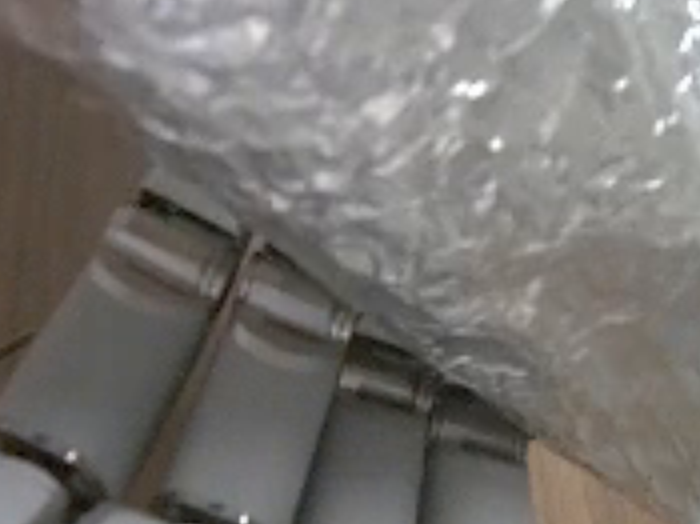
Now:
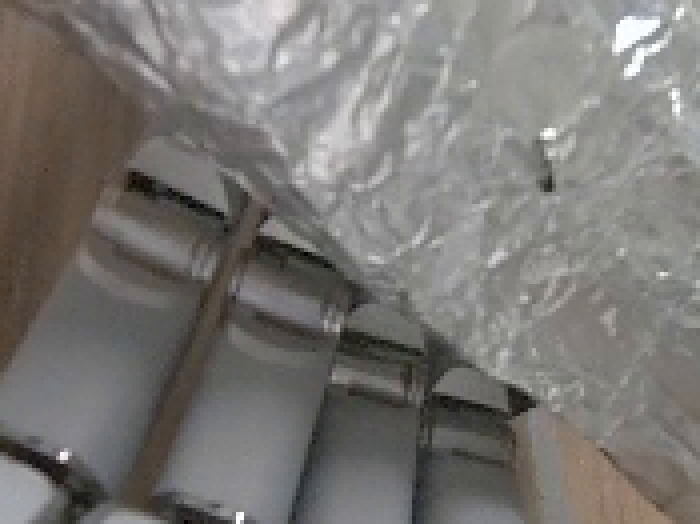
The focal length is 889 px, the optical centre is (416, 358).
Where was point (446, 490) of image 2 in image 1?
on the gripper
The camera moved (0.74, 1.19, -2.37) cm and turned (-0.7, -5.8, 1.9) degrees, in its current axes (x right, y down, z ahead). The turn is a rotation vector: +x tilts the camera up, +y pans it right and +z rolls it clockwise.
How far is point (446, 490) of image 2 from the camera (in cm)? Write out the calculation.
Same point in image 1: it moves with the camera, so can't triangulate
Depth ≈ 11.1 cm
